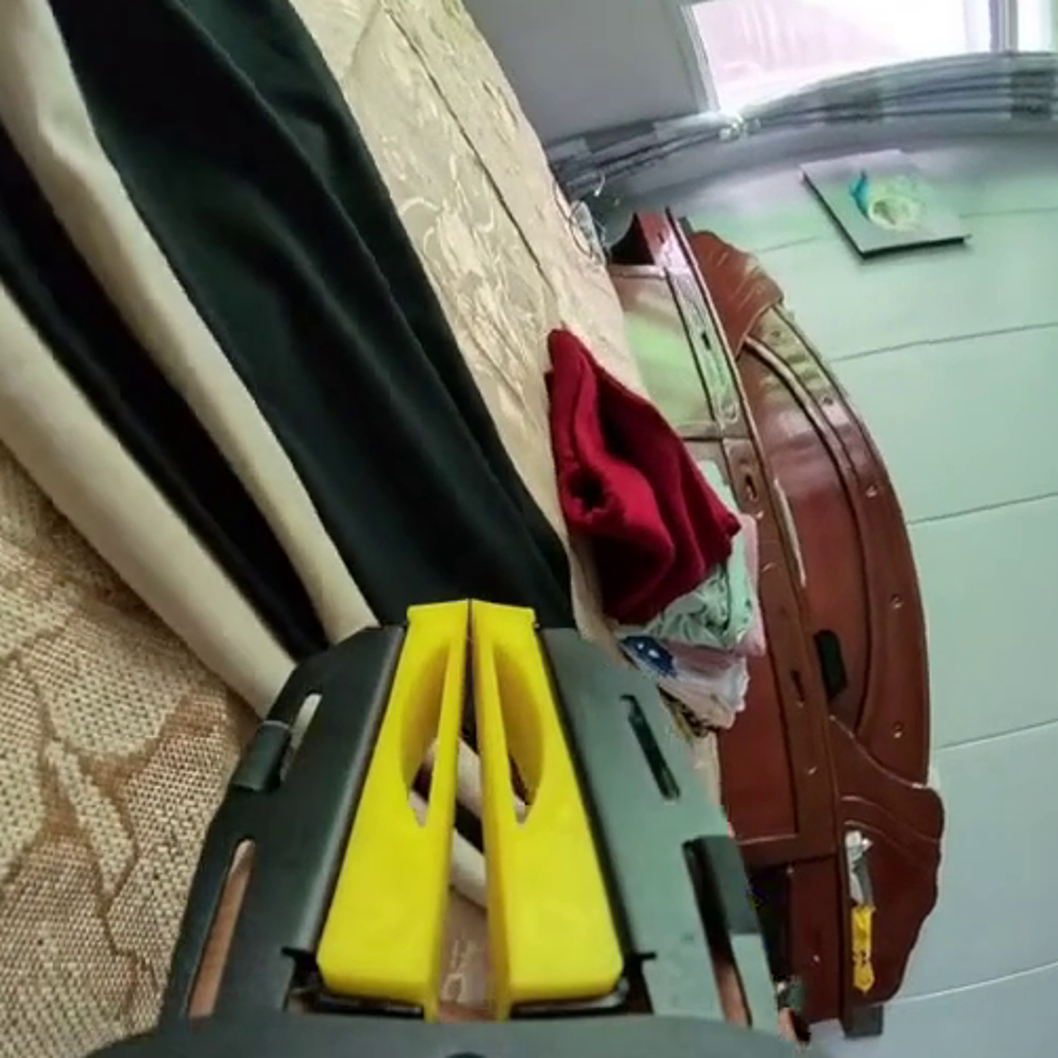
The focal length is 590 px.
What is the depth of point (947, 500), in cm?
132.2
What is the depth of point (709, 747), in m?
1.06
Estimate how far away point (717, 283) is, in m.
1.79
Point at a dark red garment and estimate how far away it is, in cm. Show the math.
Pixel: (608, 430)
Edge pixels: (548, 391), (690, 591)
Span in the image = √((690 − 548)² + (591 − 391)²) = 245 px
Actual span ≈ 32.4 cm
Depth = focal length × actual span / span in the image = 590 × 32.4 / 245 = 78.0 cm
